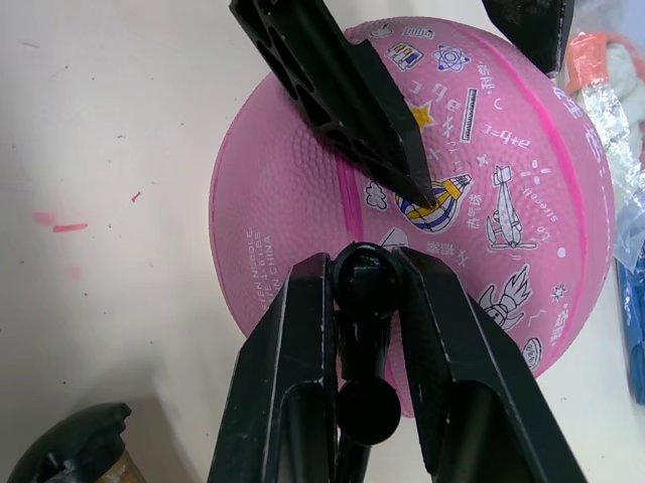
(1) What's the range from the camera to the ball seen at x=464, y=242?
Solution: It's 4.5 inches away.
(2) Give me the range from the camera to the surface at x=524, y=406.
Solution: Somewhere near 2.3 inches.
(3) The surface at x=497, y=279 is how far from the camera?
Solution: Close to 4.5 inches.
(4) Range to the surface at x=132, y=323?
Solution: Its depth is about 7.9 inches.
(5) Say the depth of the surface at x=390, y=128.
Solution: The depth is 3.9 inches.
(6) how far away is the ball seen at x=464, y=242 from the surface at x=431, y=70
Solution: Around 2.1 inches, point to point.
